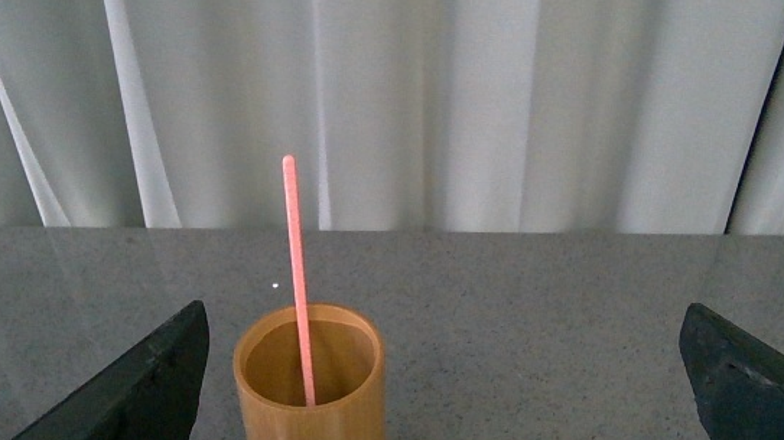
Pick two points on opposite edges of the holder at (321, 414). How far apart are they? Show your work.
Real size ≈ 7.5 cm
Endpoints: (243, 416), (383, 414)
Size in the image = √((383 - 243)² + (416 - 414)²) = 140 px
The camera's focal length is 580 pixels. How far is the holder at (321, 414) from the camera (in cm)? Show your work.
Distance from the camera = focal length · real size / size in the image = 580 · 7.5 / 140 = 31.1 cm
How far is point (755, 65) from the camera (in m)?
0.54
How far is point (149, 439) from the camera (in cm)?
7.9
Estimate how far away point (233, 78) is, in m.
0.59
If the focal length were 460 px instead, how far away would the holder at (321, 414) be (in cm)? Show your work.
Distance from the camera = focal length · real size / size in the image = 460 · 7.5 / 140 = 24.6 cm
